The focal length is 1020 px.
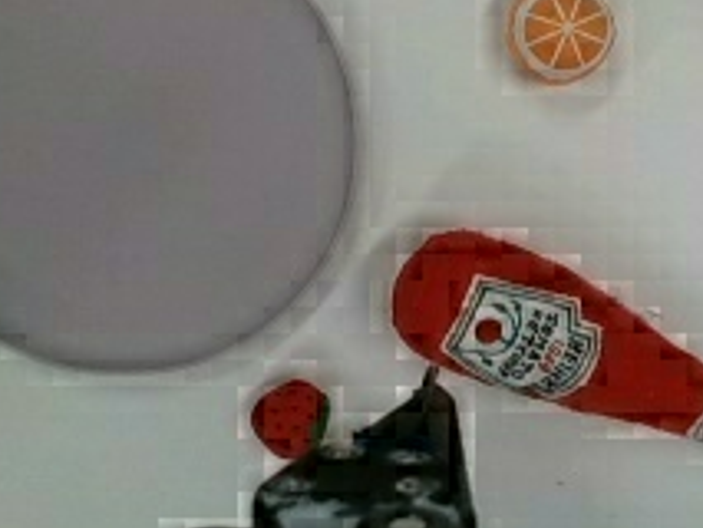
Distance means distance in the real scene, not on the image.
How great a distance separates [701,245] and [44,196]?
1.165ft

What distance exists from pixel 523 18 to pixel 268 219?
0.177m

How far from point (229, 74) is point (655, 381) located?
0.275 m

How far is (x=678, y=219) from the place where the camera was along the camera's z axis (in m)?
0.551

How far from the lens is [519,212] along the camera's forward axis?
55.4 cm

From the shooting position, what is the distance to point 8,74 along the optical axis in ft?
1.768

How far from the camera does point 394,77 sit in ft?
1.824

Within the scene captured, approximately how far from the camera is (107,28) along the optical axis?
54.4 cm

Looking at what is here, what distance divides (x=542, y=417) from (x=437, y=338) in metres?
0.083

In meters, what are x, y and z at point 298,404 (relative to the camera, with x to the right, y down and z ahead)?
(-0.028, 0.075, 0.551)

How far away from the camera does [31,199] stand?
1.806 ft

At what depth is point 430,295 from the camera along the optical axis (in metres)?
0.521

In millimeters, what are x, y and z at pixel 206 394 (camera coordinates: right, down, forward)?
(-78, 70, 553)

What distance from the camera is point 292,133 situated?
0.549 m

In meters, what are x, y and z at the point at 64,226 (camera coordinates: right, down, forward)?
(-0.152, -0.020, 0.550)

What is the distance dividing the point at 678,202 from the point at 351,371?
201mm

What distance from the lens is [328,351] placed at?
1.815ft

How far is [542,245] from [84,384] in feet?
0.848
